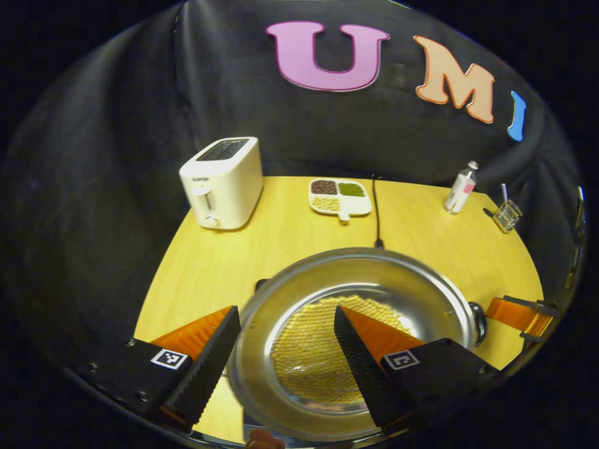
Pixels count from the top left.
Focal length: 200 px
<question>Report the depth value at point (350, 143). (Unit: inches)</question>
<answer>21.0 inches.</answer>
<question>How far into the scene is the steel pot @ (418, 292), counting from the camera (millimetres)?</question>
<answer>210 millimetres.</answer>
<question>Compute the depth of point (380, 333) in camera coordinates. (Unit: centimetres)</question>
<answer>9.4 centimetres.</answer>
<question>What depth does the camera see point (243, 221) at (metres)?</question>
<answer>0.408 metres.</answer>
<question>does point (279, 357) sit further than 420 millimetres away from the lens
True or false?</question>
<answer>False.</answer>
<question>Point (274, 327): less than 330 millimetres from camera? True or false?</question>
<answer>True.</answer>
